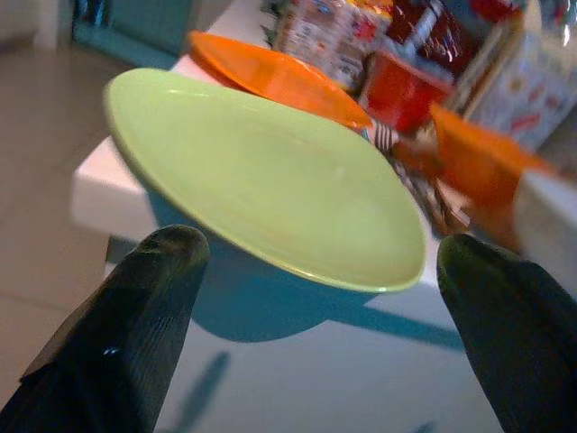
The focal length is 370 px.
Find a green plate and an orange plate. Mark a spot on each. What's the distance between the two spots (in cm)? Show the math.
Green plate: pixel (277, 178), depth ≈ 25.8 cm
Orange plate: pixel (235, 62), depth ≈ 43.4 cm
Difference in the image plane ≈ 16.5 cm
Depth difference = 43.4 - 25.8 = 17.6 cm
Straight-line distance = √(difference in the image plane² + depth difference²) = √(16.5² + 17.6²) = 24.1 cm
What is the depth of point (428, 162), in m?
0.40
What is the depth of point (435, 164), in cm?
40.7
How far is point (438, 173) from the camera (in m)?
0.40
